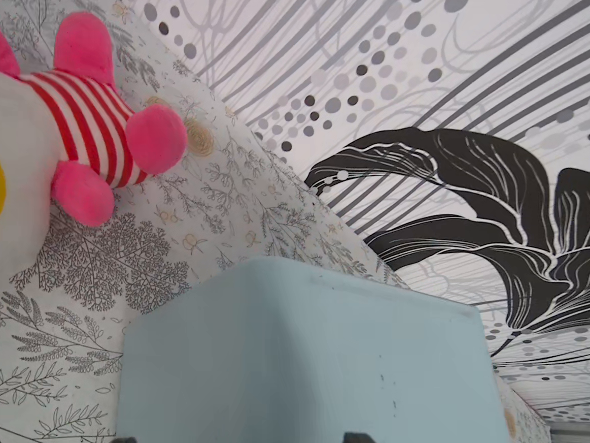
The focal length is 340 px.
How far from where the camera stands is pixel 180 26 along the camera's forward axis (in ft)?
1.124

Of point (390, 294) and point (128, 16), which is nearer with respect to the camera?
point (390, 294)

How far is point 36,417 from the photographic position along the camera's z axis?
0.171m

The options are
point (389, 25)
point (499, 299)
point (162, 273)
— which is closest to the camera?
point (162, 273)

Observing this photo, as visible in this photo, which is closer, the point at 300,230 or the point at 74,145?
the point at 74,145

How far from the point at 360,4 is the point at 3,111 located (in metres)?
0.276

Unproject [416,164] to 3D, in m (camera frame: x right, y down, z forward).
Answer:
(0.125, -0.054, 0.402)

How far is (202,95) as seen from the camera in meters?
0.363

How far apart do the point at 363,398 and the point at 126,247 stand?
202mm

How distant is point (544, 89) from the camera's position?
0.337 m

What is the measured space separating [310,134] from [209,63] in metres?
0.128

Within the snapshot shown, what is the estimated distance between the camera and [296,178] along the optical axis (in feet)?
1.381

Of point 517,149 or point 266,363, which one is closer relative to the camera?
point 266,363

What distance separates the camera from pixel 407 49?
0.330 meters

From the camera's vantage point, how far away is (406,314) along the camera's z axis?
0.164m

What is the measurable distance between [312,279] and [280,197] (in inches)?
10.50

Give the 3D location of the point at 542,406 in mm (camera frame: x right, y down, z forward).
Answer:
(431, 312, 671)

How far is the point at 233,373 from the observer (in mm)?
116

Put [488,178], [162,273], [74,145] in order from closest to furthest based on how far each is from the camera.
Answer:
[74,145]
[162,273]
[488,178]

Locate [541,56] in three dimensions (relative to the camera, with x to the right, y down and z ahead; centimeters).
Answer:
(18.8, -11.9, 32.1)

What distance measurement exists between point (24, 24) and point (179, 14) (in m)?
0.136

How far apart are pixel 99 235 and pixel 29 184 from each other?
8.1 centimetres

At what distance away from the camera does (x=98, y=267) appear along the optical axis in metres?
0.227
